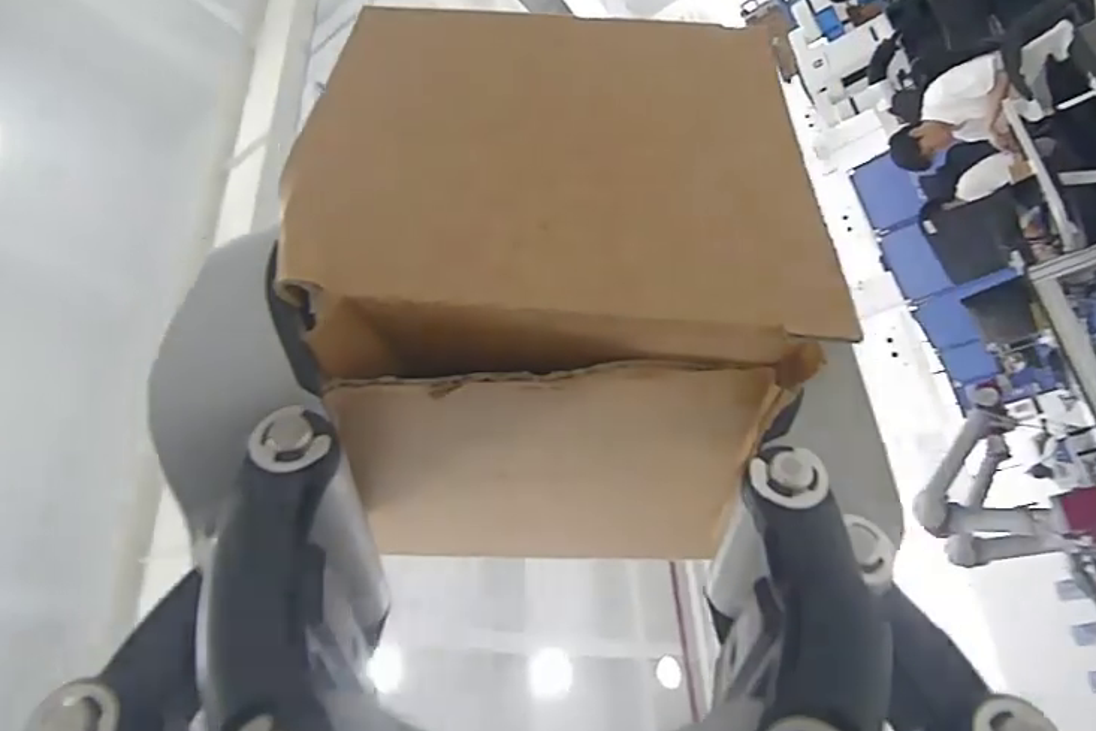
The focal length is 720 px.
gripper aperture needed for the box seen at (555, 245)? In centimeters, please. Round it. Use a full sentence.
The real width of the box seen at (555, 245) is roughly 8 centimetres.
